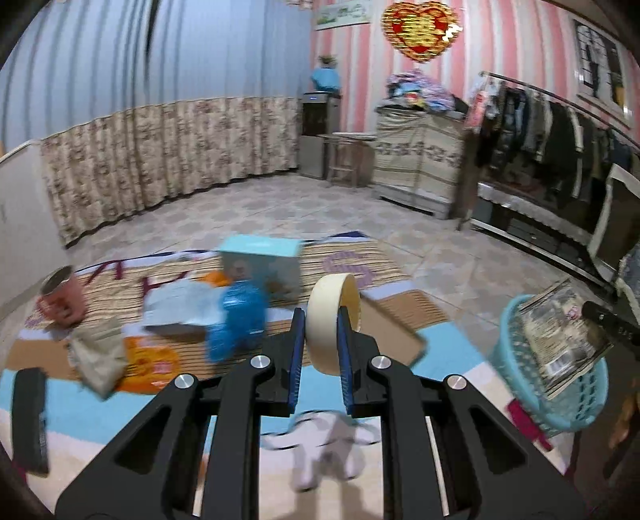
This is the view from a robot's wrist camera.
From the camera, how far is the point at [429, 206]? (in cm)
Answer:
193 centimetres
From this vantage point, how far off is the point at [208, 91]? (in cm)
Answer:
178 centimetres
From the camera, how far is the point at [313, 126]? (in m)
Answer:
2.56 metres
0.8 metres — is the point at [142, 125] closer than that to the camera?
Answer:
nope
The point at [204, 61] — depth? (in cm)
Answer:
157 centimetres
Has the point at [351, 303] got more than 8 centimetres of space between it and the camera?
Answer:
yep
